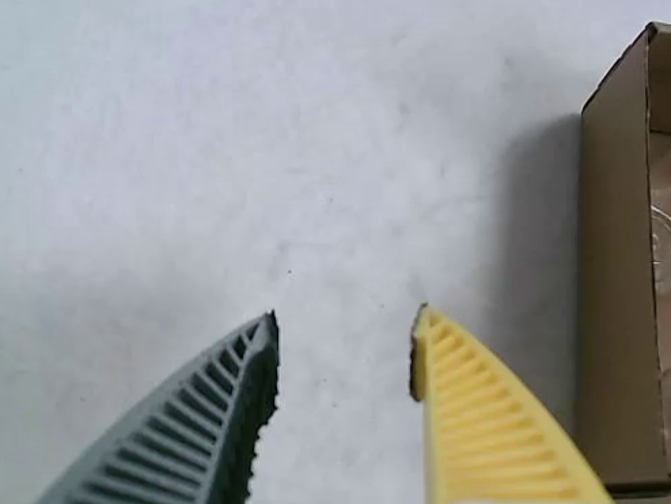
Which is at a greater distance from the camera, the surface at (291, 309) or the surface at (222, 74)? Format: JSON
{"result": "surface at (222, 74)"}
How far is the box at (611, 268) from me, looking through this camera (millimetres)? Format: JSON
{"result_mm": 203}
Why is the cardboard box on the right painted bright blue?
The cardboard box on the right isn't blue; it is brown.
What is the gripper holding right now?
Nothing.
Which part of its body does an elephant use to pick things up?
An elephant uses its trunk to pick things up.
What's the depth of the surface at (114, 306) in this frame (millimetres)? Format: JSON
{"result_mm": 206}
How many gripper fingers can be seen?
Two gripper fingers can be seen.
